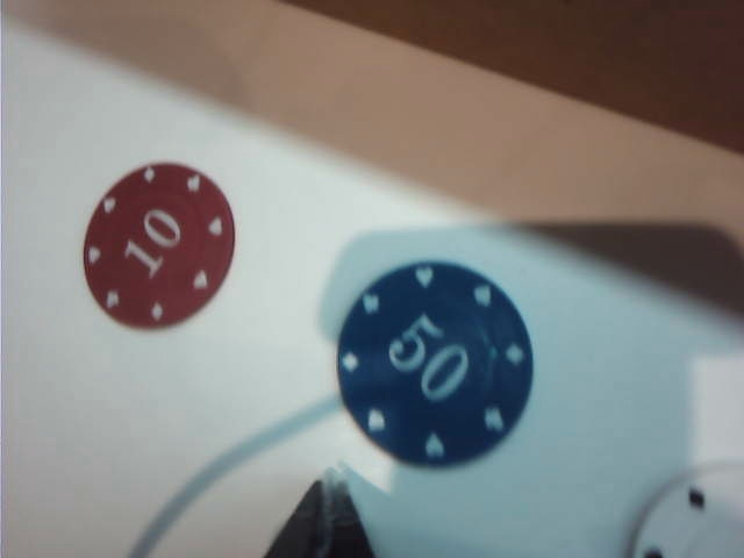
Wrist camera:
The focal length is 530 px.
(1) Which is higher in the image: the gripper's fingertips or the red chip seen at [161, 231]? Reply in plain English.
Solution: The red chip seen at [161, 231] is higher in the image.
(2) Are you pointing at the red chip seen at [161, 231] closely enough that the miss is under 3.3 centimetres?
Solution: no
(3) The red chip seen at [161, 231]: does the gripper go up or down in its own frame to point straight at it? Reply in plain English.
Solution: To aim directly at the red chip seen at [161, 231], the end effector must shift, in its own frame, up.
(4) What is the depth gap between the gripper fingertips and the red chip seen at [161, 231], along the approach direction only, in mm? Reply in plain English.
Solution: The gripper's remaining advance to be level with the red chip seen at [161, 231] is 49 millimetres.
